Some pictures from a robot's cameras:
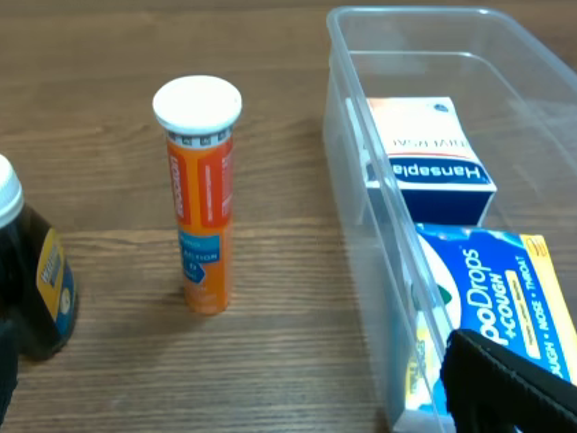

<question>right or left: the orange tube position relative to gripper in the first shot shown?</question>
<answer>left</answer>
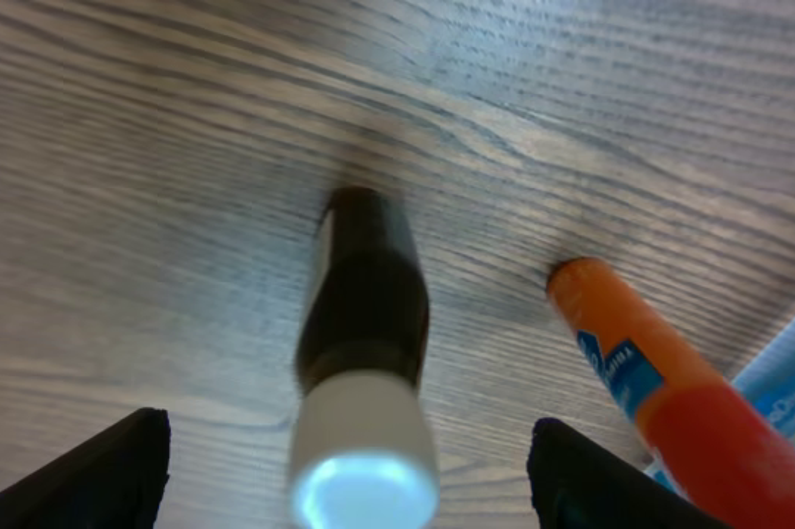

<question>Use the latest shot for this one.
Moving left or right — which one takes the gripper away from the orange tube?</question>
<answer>left</answer>
